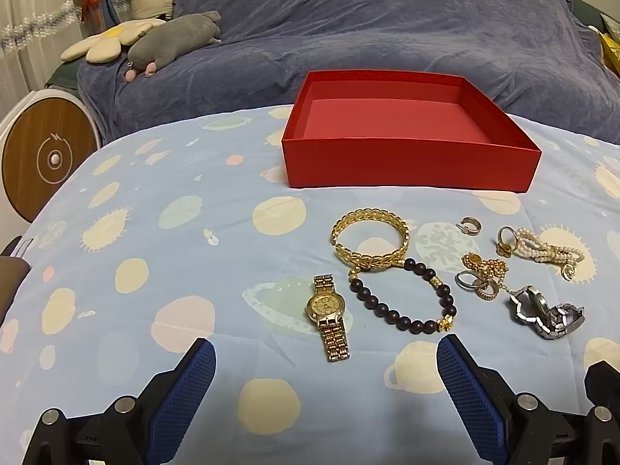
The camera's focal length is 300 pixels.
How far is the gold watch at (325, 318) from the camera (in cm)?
17.8
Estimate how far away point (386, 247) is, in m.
0.22
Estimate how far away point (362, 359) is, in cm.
16.4
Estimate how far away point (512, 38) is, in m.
0.80
